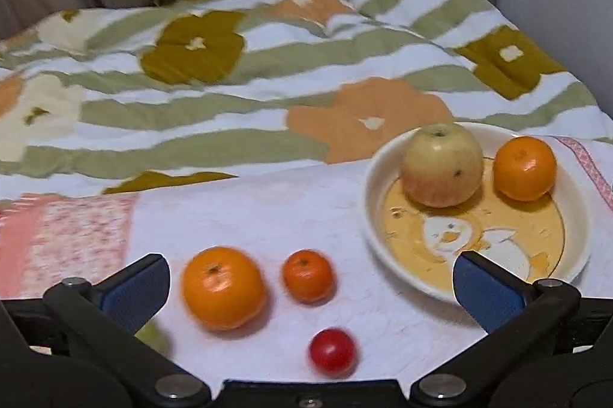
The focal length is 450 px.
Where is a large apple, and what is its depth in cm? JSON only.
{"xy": [442, 163], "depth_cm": 33.9}
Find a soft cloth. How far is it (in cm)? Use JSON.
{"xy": [26, 247], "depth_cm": 36.7}
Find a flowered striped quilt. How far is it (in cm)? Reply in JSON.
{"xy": [252, 82], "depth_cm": 87.6}
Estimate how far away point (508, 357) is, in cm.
6.8
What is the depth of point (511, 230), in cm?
34.7
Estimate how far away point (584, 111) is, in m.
0.667
